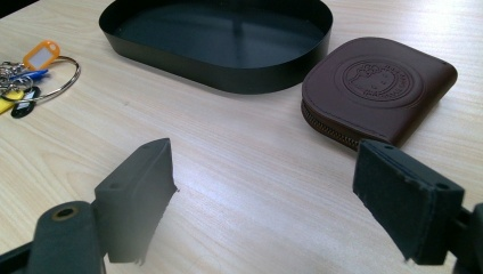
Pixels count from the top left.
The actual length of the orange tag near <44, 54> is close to 0.045 m.
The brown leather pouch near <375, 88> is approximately 0.088 m in width.
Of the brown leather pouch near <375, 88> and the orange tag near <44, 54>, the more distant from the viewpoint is the orange tag.
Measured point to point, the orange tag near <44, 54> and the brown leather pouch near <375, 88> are 0.366 m apart.
